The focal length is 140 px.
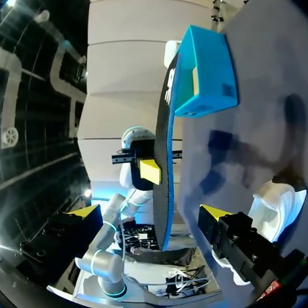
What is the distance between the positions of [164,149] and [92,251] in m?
0.52

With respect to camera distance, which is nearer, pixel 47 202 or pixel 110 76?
pixel 110 76

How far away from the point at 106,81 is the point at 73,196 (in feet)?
16.11

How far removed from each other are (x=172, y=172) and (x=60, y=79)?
5.27 meters

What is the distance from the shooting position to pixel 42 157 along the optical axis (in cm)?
312.4

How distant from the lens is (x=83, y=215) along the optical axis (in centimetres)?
7.9

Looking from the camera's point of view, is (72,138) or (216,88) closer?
(216,88)

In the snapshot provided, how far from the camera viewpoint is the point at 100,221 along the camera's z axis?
10.5cm

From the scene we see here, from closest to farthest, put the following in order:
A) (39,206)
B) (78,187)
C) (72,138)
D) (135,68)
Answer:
(135,68) → (39,206) → (72,138) → (78,187)

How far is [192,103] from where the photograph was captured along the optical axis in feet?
1.34

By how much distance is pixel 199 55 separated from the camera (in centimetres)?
30.7

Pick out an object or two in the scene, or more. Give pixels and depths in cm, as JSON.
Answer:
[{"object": "insole", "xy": [163, 153], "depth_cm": 14.7}]

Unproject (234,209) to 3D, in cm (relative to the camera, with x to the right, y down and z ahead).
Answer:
(25.5, 17.2, 34.5)

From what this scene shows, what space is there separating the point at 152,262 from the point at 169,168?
3.35 meters

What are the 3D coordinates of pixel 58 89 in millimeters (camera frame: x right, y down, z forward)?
(-3263, -2251, 3382)

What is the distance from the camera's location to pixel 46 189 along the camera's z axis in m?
3.27

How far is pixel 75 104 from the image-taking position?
14.611 feet

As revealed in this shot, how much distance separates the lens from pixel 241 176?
335mm
